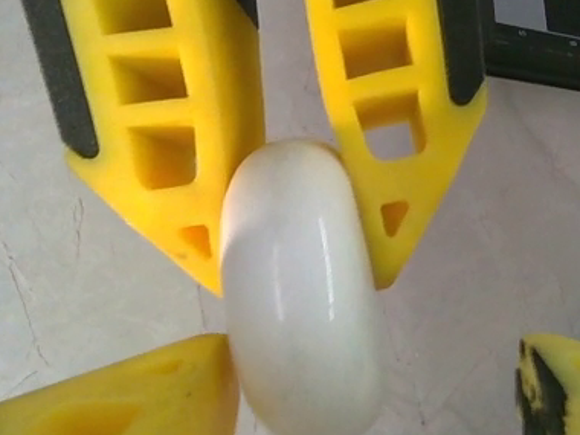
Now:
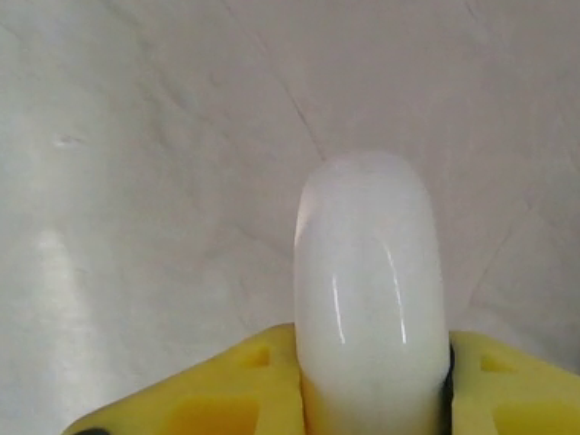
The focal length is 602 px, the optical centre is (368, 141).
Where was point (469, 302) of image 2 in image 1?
[443, 404]
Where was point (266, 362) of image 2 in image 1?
on the gripper
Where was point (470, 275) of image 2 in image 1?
[448, 386]
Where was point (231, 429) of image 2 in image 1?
on the gripper
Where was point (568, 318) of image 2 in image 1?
[497, 429]
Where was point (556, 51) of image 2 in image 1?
[524, 261]
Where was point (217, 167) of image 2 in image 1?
hidden
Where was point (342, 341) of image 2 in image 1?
moved
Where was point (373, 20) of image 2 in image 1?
hidden
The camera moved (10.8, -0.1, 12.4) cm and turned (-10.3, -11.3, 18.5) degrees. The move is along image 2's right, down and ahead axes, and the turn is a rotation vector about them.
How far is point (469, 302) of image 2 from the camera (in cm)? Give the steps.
Match in image 1: (443, 404)
Lens distortion: small
Corrected for the turn = (443, 404) rotated by (10.3, 11.3, -18.5) degrees = (623, 240)
Shift in x = 623 - 469 = 154 px
Pixels from centre = 623 - 368 = 255 px
Depth = (focal length × move right - pixels from centre × move ahead) / shift = (602 × 10.8 - 255 × 12.4) / 154 = (6501.6 - 3162) / 154 = 3339.6 / 154 = 21.7 cm
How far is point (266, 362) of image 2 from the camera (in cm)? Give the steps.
Match in image 1: it moves with the camera, so can't triangulate
Depth by eye ≈ 8.1 cm
